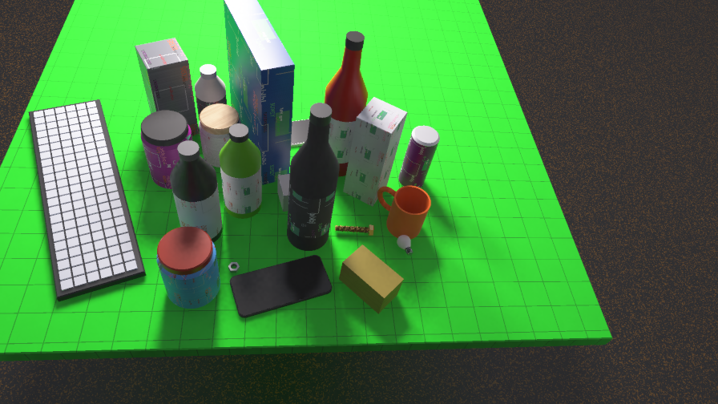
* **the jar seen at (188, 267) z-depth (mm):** 738
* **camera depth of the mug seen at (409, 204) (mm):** 982
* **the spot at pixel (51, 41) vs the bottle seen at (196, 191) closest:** bottle seen at (196, 191)
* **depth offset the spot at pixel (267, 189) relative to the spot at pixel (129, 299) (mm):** 172
